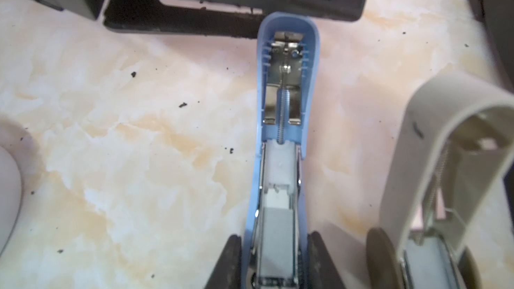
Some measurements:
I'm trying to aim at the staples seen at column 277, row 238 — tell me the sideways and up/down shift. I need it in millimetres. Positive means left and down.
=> (-3, -7)
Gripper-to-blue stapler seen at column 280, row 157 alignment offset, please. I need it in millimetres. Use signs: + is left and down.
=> (-6, -24)
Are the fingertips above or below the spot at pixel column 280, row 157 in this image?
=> below
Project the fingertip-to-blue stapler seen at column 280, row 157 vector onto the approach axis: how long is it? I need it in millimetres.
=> 23
